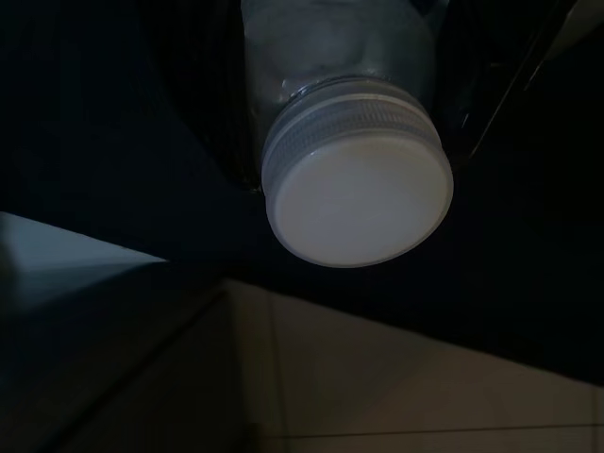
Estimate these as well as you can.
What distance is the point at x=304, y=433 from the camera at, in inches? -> 31.1
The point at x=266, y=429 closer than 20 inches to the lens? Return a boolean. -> False
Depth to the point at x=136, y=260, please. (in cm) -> 71.4
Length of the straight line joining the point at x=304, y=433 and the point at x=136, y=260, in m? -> 0.498
